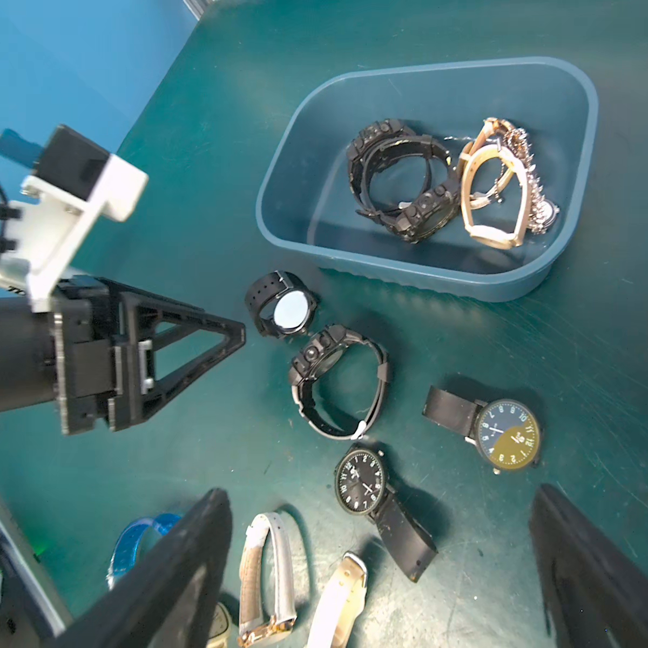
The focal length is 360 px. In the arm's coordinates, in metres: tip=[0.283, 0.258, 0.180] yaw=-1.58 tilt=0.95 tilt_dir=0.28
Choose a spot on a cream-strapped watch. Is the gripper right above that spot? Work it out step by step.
Cream-strapped watch: at (269, 628)
Where the gripper would land: (464, 502)
Offset right in the picture ≈ -0.123 m
Offset up in the picture ≈ -0.069 m
Picture right, in the arm's axes = (cos(yaw), sin(yaw)) = (cos(-1.58), sin(-1.58)) = (-0.009, -1.000)
Picture up, in the arm's axes = (-sin(yaw), cos(yaw)) = (1.000, -0.009)
Move = offset right · picture right + offset up · picture up = -0.123 · (-0.009, -1.000) + (-0.069) · (1.000, -0.009) = (-0.068, 0.124) m
New position = tip + move = (0.283, 0.258) + (-0.068, 0.124) = (0.215, 0.382) m
Distance to move = √((-0.068)² + 0.124²) = 0.141 m
Lined up (within 0.02 m)? 0.141 ≥ 0.02, so no
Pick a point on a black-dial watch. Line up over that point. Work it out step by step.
Black-dial watch: at (366, 495)
Where the gripper would land: (464, 502)
Offset right in the picture ≈ -0.064 m
Offset up in the picture ≈ 0.003 m
Picture right, in the arm's axes = (cos(yaw), sin(yaw)) = (cos(-1.58), sin(-1.58)) = (-0.009, -1.000)
Picture up, in the arm's axes = (-sin(yaw), cos(yaw)) = (1.000, -0.009)
Move = offset right · picture right + offset up · picture up = -0.064 · (-0.009, -1.000) + 0.003 · (1.000, -0.009) = (0.004, 0.064) m
New position = tip + move = (0.283, 0.258) + (0.004, 0.064) = (0.287, 0.322) m
Distance to move = √(0.004² + 0.064²) = 0.064 m
Already lined up (within 0.02 m)? 0.064 ≥ 0.02, so no
